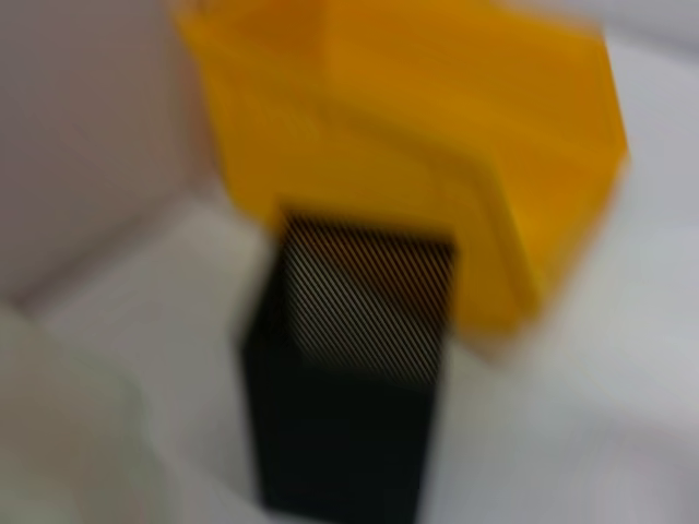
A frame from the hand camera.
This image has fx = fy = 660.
Operator: Give me the range from the camera to the fruit plate at (x=66, y=437). (in cm)
Robot: 29.2 cm.
Operator: does the yellow trash can at (x=415, y=142) sit closer to the lens than the point at (x=367, y=216) does
Robot: Yes.
Operator: The yellow trash can at (x=415, y=142) from the fruit plate at (x=66, y=437), distance? (in cm)
Robot: 20.3 cm.
Operator: is the point at (x=618, y=504) more distant from the lens than the black pen holder at (x=350, y=382)
Robot: Yes.
Operator: Give me the difference in range between the point at (x=155, y=255) and the point at (x=454, y=489), the first being farther. (in cm)
Robot: 9.1 cm.
Operator: Range to the point at (x=206, y=485)? (in cm)
Robot: 31.5 cm.
